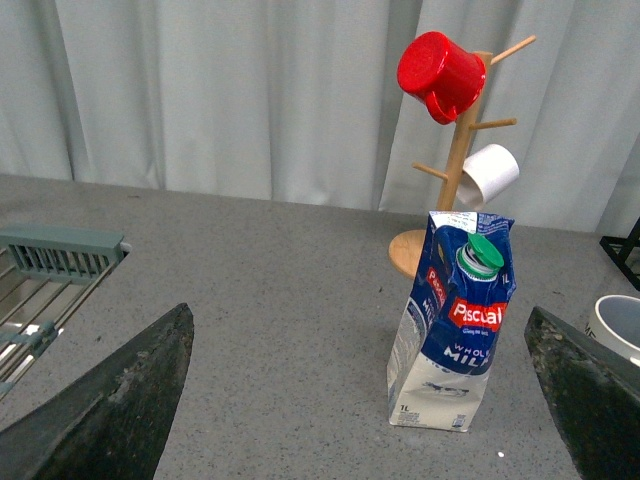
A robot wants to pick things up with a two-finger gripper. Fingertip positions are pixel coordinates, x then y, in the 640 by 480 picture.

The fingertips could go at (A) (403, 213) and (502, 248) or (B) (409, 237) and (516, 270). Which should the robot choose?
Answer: B

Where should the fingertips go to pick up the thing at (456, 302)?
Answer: [[408, 253], [522, 291]]

